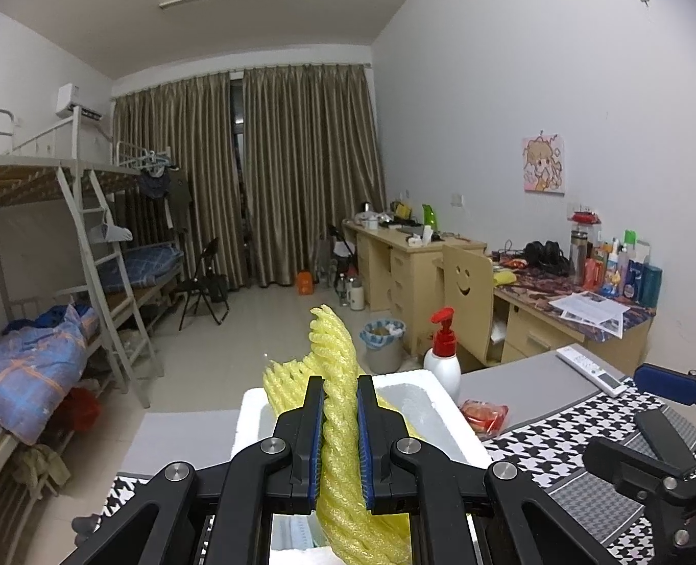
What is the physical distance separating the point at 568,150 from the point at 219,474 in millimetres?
1629

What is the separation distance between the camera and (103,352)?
1.663 metres

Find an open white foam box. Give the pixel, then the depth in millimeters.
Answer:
(459, 428), 201 millimeters

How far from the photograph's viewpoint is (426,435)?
0.238 metres

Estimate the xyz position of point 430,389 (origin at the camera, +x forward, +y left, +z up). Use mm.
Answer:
(253, -72, -91)

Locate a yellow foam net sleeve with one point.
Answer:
[334,346]

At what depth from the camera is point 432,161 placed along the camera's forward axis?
2454 mm

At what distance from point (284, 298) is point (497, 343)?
8.253ft

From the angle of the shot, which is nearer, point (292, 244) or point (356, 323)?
point (356, 323)

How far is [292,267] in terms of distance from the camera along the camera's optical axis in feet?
12.211

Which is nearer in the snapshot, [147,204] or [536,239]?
[536,239]

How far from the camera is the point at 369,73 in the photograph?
11.027ft

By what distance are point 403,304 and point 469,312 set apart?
33.00 inches

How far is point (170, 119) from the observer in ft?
9.638

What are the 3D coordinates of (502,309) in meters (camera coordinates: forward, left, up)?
(1.090, -0.588, -0.093)

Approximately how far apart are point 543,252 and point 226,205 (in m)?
3.246

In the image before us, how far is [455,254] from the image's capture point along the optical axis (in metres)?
1.237

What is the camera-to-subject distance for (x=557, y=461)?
0.984 ft

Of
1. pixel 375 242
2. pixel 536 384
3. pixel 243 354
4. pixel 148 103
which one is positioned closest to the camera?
pixel 536 384
